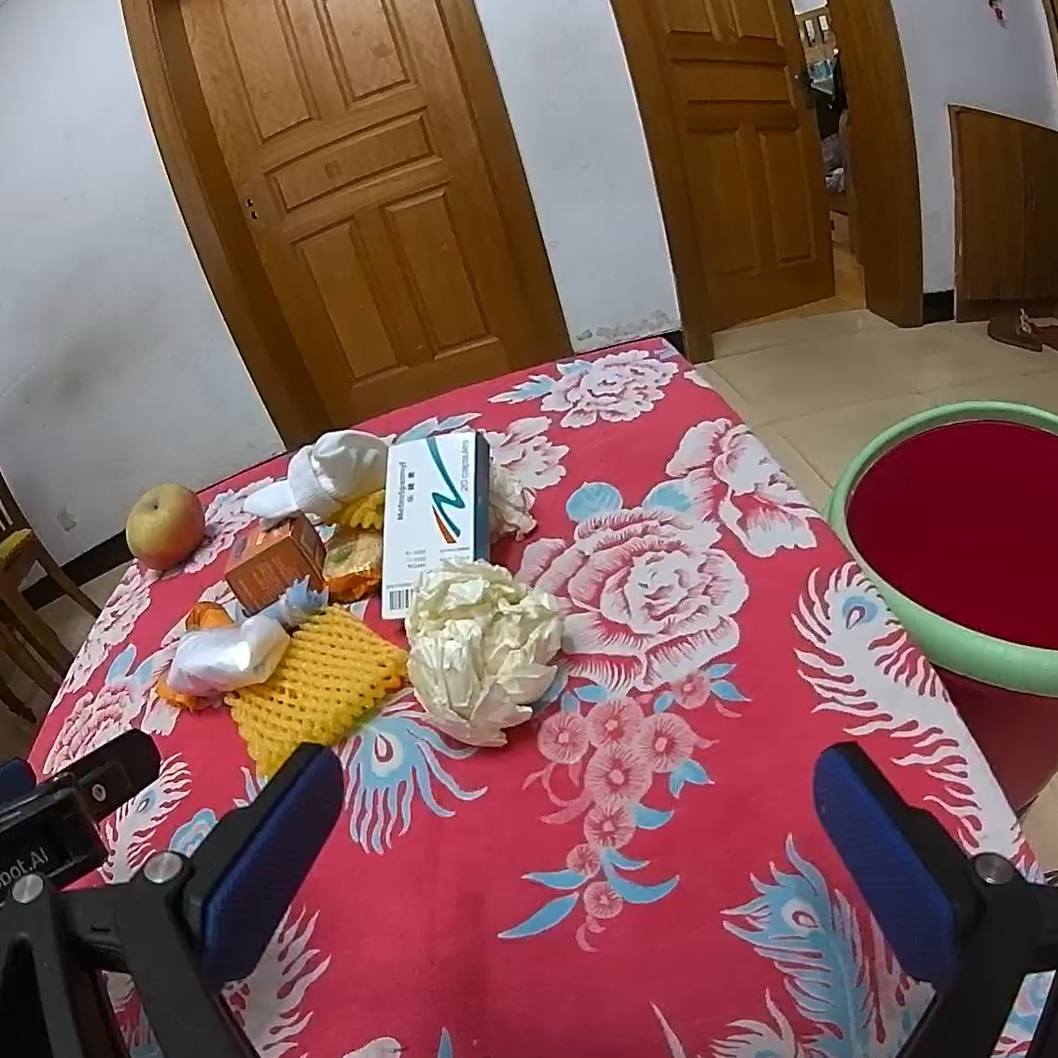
Is the crumpled paper ball at 483,650's width under 11 cm?
(A) Yes
(B) No
Answer: A
Depth of the crumpled paper ball at 483,650 from the viewer?
(A) 20.8 cm
(B) 10.0 cm
(C) 4.8 cm
(D) 2.3 cm
Answer: A
